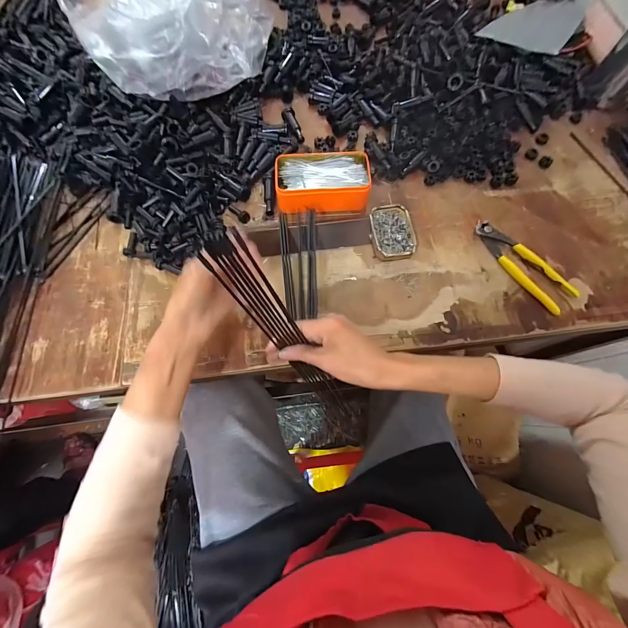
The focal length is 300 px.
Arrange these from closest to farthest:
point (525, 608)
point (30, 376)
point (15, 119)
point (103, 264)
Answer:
1. point (525, 608)
2. point (30, 376)
3. point (103, 264)
4. point (15, 119)

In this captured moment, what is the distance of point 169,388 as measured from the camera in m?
0.32

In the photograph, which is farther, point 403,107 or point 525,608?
point 403,107

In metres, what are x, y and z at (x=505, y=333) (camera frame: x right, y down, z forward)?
(0.264, 0.027, 0.410)

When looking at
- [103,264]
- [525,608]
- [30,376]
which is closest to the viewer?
[525,608]

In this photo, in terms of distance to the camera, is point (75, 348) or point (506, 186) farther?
point (506, 186)

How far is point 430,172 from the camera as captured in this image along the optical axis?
489mm

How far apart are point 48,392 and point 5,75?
56.1cm

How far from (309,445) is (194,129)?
3.111 ft

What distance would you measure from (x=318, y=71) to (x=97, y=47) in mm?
350

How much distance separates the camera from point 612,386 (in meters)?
0.30

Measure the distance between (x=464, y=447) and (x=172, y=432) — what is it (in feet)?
3.07

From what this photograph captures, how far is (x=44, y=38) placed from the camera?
576 millimetres

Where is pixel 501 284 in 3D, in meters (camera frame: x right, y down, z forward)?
(0.272, -0.042, 0.432)

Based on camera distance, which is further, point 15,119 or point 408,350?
point 15,119

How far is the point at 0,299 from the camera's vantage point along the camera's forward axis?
0.41 metres

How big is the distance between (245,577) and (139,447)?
251mm

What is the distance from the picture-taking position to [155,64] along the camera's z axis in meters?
0.45

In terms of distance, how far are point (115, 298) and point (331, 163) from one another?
381mm

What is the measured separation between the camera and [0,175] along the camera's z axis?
453mm

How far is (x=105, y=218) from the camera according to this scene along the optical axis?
1.535ft

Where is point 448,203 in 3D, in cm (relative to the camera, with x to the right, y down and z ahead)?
(21.8, -17.9, 48.1)

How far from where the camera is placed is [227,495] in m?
0.41
